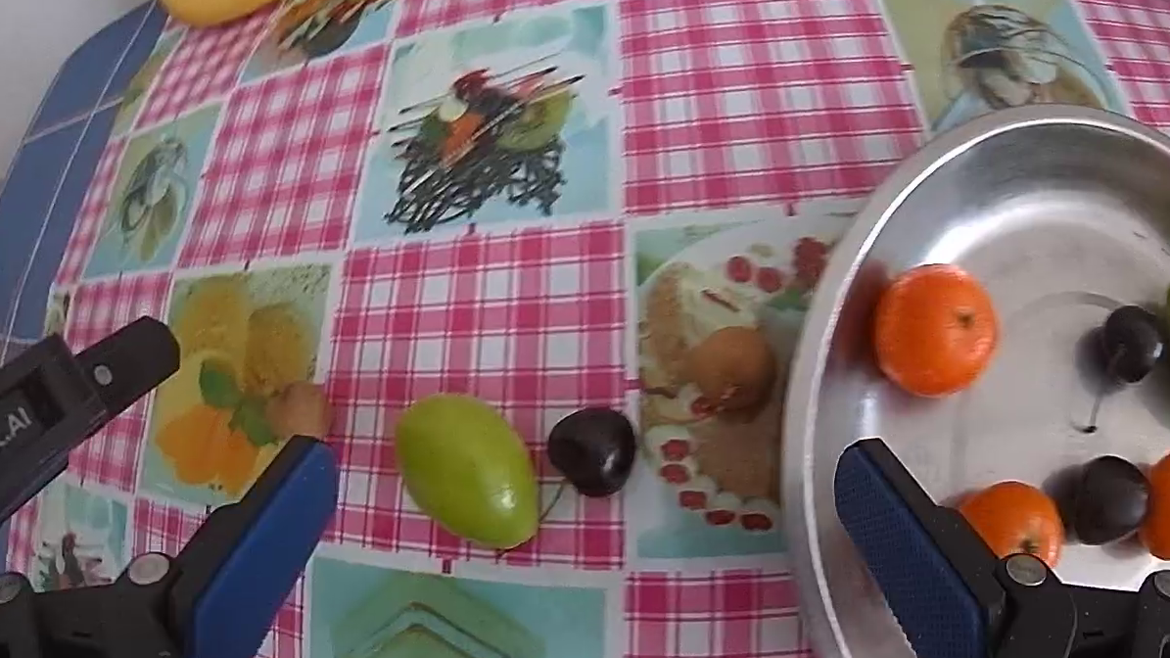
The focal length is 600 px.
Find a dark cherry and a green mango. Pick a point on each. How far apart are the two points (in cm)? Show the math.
Dark cherry: pixel (588, 442), depth ~ 17.4 cm
Green mango: pixel (463, 464), depth ~ 16.7 cm
Difference across the image ~ 3.7 cm
Depth difference = 17.4 - 16.7 = 0.7 cm
Straight-line distance = sqrt(difference across the image**2 + depth difference**2) = sqrt(3.7**2 + 0.7**2) = 3.8 cm
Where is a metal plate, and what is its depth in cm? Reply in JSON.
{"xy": [1072, 212], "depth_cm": 17.2}
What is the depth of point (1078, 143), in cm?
16.1
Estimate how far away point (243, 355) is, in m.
0.243
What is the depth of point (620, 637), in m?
0.162
